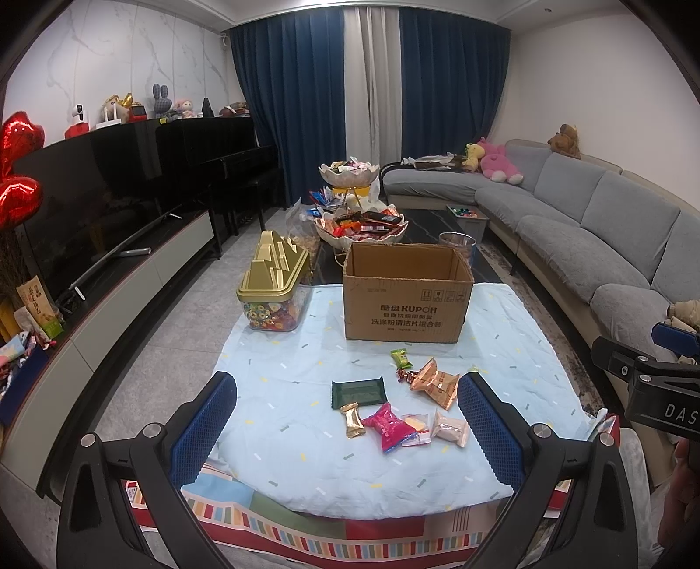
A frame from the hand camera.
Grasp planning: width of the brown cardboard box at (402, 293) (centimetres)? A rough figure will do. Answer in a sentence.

The breadth of the brown cardboard box at (402, 293) is about 23 cm.

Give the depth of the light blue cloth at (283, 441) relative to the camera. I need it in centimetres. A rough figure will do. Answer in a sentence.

The range from the camera to the light blue cloth at (283, 441) is 36 cm.

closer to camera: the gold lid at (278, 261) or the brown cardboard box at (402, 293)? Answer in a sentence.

Comparing the gold lid at (278, 261) with the brown cardboard box at (402, 293), the nearer to the camera is the brown cardboard box.

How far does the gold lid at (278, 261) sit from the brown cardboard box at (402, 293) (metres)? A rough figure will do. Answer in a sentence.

Taking depth into account, the brown cardboard box at (402, 293) and the gold lid at (278, 261) are 0.26 m apart.

